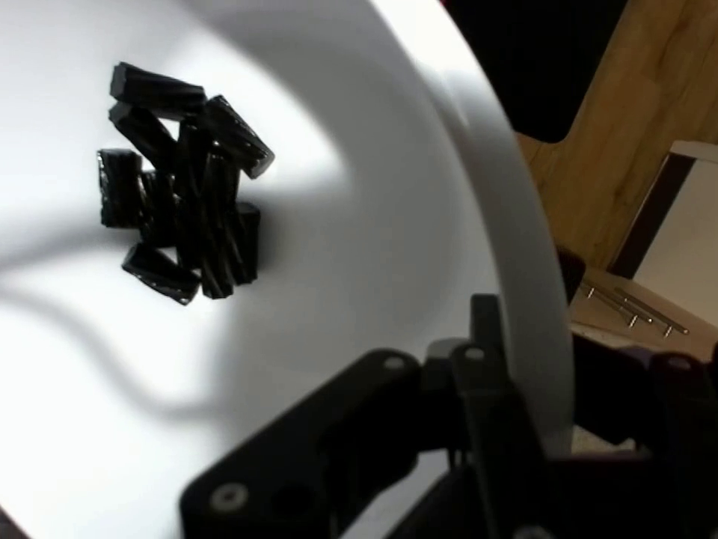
<question>What's the distance from my viewpoint to the surface at (627, 153)? Answer in feet.</question>
<answer>Relative to the camera, the surface at (627, 153) sits at a depth of 5.3 ft.</answer>
<question>Is the surface at (533, 156) more than 3 ft from where the picture was taken?</question>
<answer>yes</answer>
<question>what depth is the surface at (101, 307) at
Answer in feet.</question>
<answer>The camera sees the surface at (101, 307) at a depth of 0.8 ft.</answer>
<question>Give me the range from the camera to the surface at (553, 171). Answer in feet.</question>
<answer>The distance between the lens and the surface at (553, 171) is 5.1 ft.</answer>
<question>How far is the surface at (400, 332) from where the picture was taken? Answer in feet.</question>
<answer>The surface at (400, 332) has a depth from the camera of 0.6 ft.</answer>
<question>Could you estimate how far the surface at (630, 82) is from the camera? Answer in feet.</question>
<answer>Along the camera's viewing axis, the surface at (630, 82) is 5.0 ft out.</answer>
<question>how far is the surface at (101, 307) from the surface at (630, 82) in real life
Answer in feet.</question>
<answer>The surface at (630, 82) and the surface at (101, 307) sit about 5.5 ft from each other.</answer>
